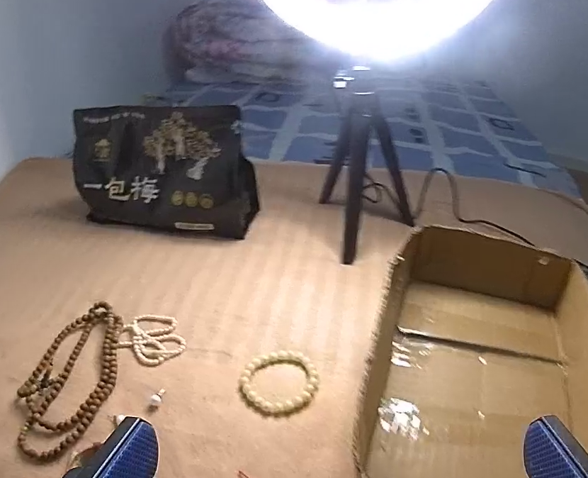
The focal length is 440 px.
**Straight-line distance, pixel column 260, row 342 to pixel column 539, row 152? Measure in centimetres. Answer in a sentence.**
Going straight from pixel column 260, row 342 to pixel column 539, row 152 covers 78.1 cm.

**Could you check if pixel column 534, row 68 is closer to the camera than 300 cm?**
yes

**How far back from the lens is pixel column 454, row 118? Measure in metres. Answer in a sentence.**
Looking through the camera, pixel column 454, row 118 is about 0.988 m away.

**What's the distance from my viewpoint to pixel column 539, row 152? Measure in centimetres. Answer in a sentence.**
From where the picture was taken, pixel column 539, row 152 is about 83.1 cm away.

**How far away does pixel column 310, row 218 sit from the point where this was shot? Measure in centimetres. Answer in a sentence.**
Looking through the camera, pixel column 310, row 218 is about 54.1 cm away.

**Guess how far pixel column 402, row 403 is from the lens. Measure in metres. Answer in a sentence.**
The camera sees pixel column 402, row 403 at a depth of 0.299 m.

